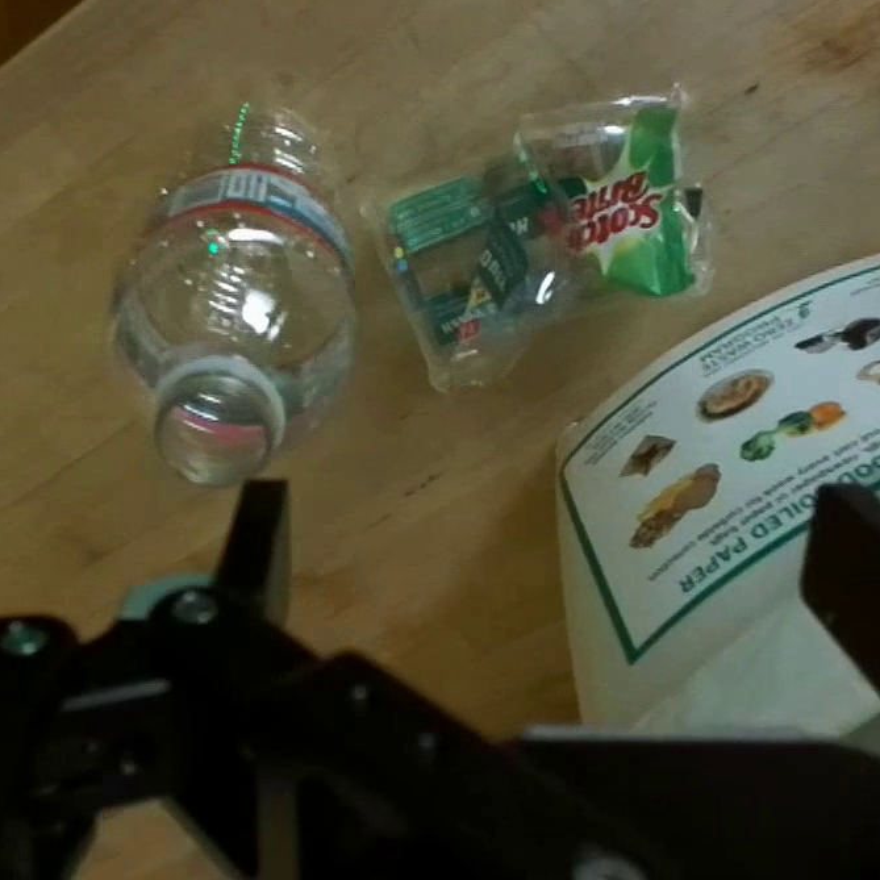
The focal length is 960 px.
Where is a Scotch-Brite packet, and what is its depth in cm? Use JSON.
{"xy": [603, 145], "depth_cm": 35.3}
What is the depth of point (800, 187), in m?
0.381
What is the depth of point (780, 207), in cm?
38.4
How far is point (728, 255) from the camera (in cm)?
39.3
